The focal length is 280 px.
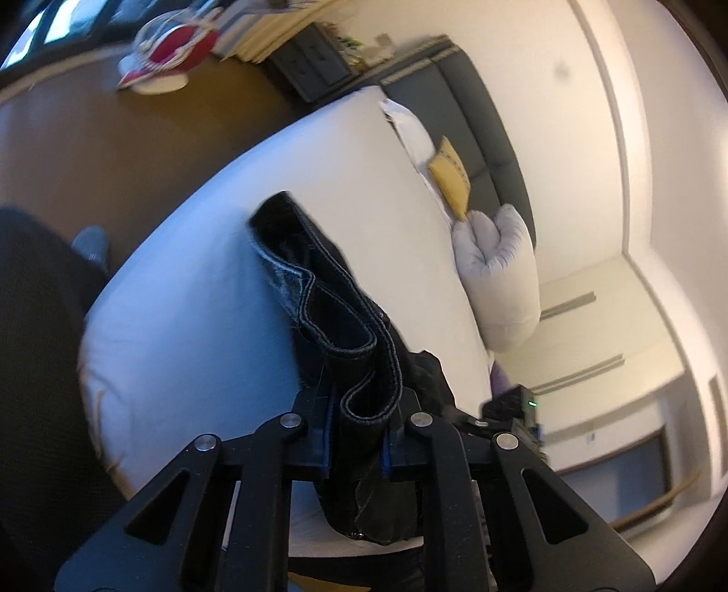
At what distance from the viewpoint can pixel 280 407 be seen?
10.17 inches

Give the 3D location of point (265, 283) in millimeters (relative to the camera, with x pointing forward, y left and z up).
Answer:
(297, 102, 15)

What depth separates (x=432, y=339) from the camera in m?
0.782

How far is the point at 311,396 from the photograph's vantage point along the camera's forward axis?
0.093 metres

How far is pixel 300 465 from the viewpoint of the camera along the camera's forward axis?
6.4cm

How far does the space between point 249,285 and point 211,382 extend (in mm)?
110

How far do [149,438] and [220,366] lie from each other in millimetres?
94

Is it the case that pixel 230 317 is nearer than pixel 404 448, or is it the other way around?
pixel 404 448

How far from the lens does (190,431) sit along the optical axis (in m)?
0.173

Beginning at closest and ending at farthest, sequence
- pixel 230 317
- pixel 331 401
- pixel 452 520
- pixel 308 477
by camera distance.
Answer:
pixel 452 520 < pixel 308 477 < pixel 331 401 < pixel 230 317

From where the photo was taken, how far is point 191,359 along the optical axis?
197 mm

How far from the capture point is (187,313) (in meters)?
0.206

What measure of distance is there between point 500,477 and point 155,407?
215 millimetres

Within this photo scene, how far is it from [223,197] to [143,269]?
13.3 centimetres

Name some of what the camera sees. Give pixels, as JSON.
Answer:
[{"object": "black pants", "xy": [336, 328]}]

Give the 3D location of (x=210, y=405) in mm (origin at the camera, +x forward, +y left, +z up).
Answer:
(197, 122, -90)

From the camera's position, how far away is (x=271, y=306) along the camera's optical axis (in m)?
0.295

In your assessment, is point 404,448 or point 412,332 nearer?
point 404,448
